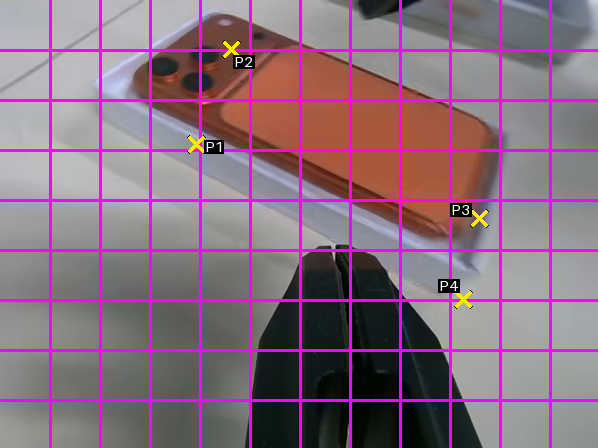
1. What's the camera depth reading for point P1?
Around 156 millimetres.
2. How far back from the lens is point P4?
It's roughly 155 millimetres from the lens.
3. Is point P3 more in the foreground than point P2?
yes
